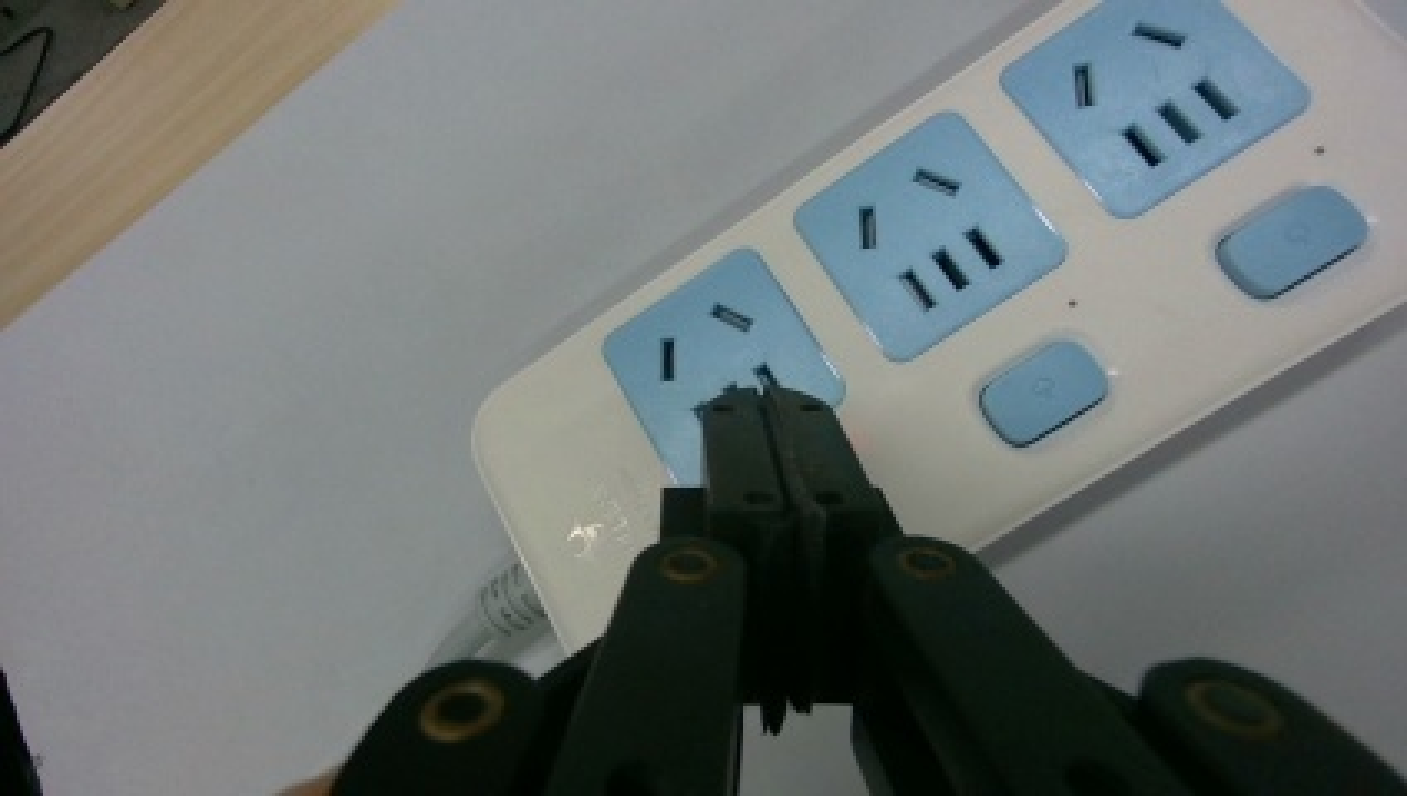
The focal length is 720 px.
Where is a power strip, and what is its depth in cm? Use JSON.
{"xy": [1106, 233], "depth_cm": 11.5}
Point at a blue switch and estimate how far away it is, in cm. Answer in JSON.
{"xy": [1305, 230], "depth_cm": 10.6}
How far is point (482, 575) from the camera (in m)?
0.165
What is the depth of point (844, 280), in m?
0.124
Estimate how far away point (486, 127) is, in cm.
18.8
